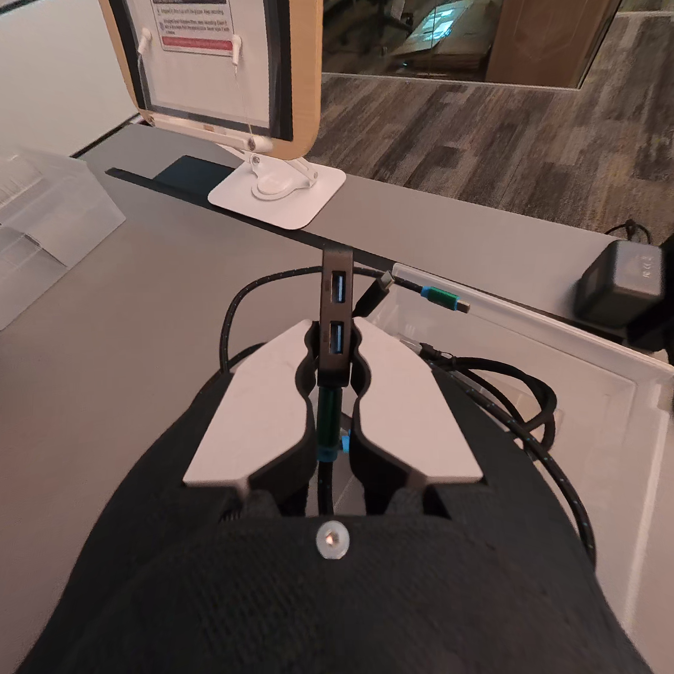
**distance camera the surface at <670, 470>**
25.2 cm

**What distance is there between the surface at <344, 110> and the surface at <670, 470>?**
263.1 cm

**I need the depth offset of the surface at <344, 110> relative to the surface at <157, 184>, please.**
156.8 cm

**Can you tell how far the surface at <95, 508> is from the camera?**
29.7 cm

**The surface at <469, 209> is how far from the camera?**
44.1 cm

**The surface at <446, 32> is how far from the camera?**
226.0 cm

